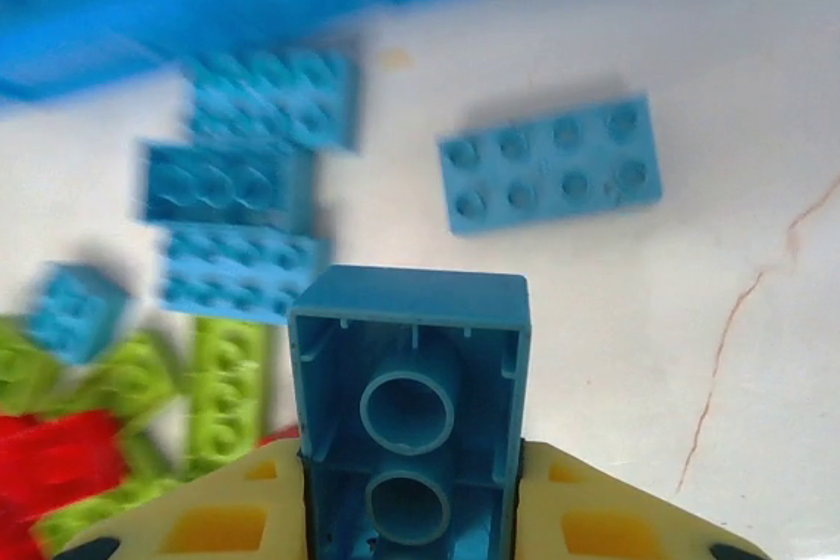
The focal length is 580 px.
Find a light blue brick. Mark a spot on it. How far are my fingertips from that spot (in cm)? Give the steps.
Where the fingertips would meet: at (412, 478), depth ≈ 9.4 cm
Light blue brick: at (585, 160), depth ≈ 17.1 cm
Ahead = object depth - fingertip depth = 17.1 - 9.4 = 7.7 cm
Right of the fingertips ≈ 5.2 cm
Down from the fingertips ≈ -6.7 cm
Distance = √(ahead² + right² + down²) = √(7.7² + 5.2² + (-6.7)²) = 11.5 cm
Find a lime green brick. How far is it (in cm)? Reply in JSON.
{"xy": [13, 371], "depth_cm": 24.1}
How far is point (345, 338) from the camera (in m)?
0.089
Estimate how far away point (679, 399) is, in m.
0.180
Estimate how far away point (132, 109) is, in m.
0.246
